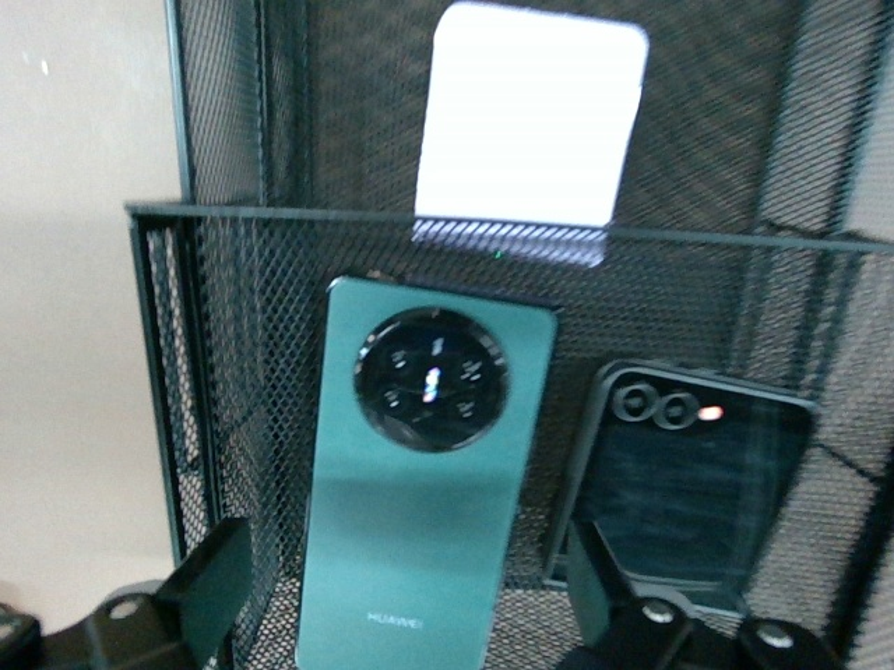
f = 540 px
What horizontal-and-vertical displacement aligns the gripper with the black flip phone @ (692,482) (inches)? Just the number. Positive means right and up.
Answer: 3.5, 0.5
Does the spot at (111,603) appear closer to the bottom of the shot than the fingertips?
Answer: yes
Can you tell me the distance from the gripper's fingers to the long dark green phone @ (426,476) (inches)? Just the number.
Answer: 0.7
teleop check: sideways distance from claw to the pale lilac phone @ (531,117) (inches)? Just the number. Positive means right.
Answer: 1.6
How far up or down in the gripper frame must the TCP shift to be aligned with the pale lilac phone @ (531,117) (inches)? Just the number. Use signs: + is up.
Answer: 5.3
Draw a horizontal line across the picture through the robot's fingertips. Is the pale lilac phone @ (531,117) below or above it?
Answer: above
